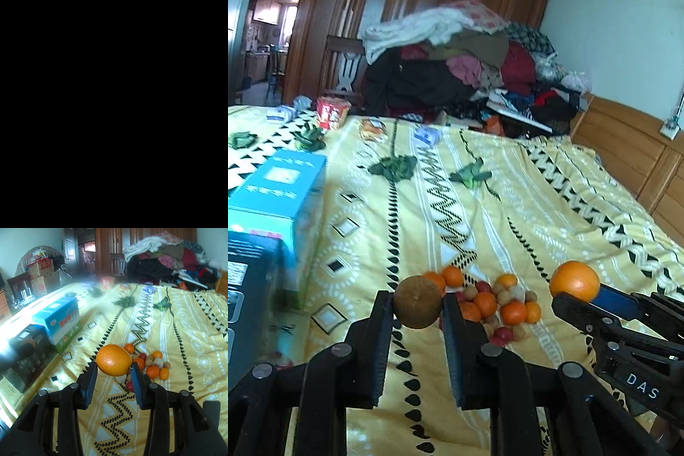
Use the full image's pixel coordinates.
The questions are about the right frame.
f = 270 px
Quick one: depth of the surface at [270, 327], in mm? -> It's roughly 164 mm from the lens.
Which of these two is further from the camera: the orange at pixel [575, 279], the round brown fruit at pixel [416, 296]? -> That would be the orange.
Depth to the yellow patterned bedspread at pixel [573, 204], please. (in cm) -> Approximately 87.2 cm.
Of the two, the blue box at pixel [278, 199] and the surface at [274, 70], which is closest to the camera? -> Should be the blue box at pixel [278, 199].
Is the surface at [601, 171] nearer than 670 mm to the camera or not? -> No.
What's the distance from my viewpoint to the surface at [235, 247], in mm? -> Roughly 173 mm from the viewpoint.
